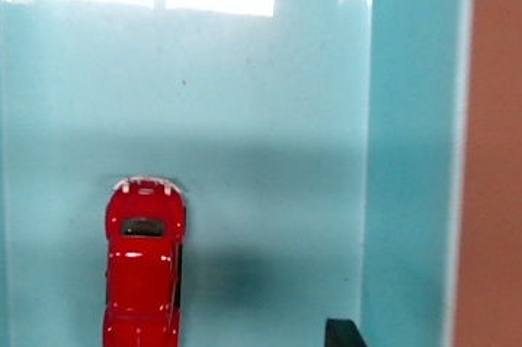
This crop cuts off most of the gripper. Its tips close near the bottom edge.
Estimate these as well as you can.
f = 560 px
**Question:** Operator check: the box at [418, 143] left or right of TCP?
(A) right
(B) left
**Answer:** A

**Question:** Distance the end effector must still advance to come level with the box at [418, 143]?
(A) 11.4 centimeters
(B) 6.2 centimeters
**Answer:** A

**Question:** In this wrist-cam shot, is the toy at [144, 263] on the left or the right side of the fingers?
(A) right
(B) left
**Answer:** B

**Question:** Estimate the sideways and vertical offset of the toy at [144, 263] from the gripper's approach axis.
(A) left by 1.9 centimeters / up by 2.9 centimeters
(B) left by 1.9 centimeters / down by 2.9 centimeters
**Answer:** B

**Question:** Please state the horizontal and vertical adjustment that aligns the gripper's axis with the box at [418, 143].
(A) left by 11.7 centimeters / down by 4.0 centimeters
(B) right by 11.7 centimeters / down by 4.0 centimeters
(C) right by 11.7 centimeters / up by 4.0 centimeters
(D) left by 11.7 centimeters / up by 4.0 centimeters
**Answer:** C

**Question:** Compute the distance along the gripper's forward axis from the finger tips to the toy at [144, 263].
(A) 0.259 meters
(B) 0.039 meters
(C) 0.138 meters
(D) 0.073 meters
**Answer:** C

